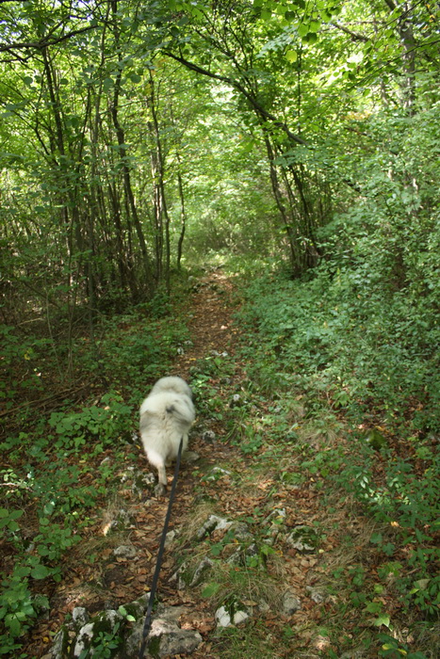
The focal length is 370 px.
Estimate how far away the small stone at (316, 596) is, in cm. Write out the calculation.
Edges: (306, 586), (322, 602)
Physical size ≈ 16.6 cm
Size in the image = √((322 - 306)² + (602 - 586)²) = 23 px
Depth = focal length × physical size / size in the image = 370 × 16.6 / 23 = 267.0 cm
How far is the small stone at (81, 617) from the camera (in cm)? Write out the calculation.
Edges: (80, 606), (80, 628)
Physical size ≈ 15.2 cm
Size in the image = 628 - 606 = 22 px
Depth = focal length × physical size / size in the image = 370 × 15.2 / 22 = 255.6 cm
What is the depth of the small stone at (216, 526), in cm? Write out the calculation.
Edges: (196, 534), (231, 521)
Physical size ≈ 34.3 cm
Size in the image = √((231 - 196)² + (534 - 521)²) = 37 px
Depth = focal length × physical size / size in the image = 370 × 34.3 / 37 = 343.0 cm
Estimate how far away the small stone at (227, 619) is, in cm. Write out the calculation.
Edges: (215, 620), (247, 613)
Physical size ≈ 22.8 cm
Size in the image = √((247 - 215)² + (620 - 613)²) = 33 px
Depth = focal length × physical size / size in the image = 370 × 22.8 / 33 = 255.6 cm
